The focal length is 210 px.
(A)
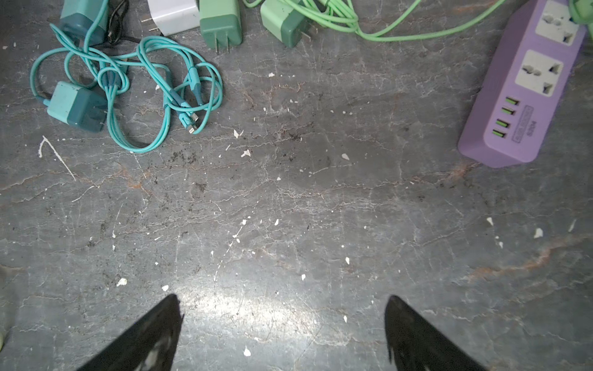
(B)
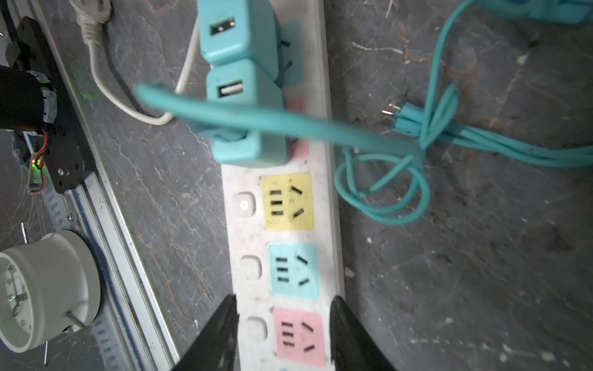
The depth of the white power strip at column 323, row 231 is 126 mm.
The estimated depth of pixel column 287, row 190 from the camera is 131 mm.
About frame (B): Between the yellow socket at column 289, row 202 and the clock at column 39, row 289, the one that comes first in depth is the yellow socket.
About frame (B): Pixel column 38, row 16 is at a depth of 259 mm.
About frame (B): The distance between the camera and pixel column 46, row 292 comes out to 207 mm.
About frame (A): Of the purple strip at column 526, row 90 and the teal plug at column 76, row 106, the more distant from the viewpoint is the teal plug.
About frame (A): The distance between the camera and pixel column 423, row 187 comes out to 222 mm.
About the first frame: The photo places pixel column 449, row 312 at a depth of 213 mm.
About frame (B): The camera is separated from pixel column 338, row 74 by 145 mm.
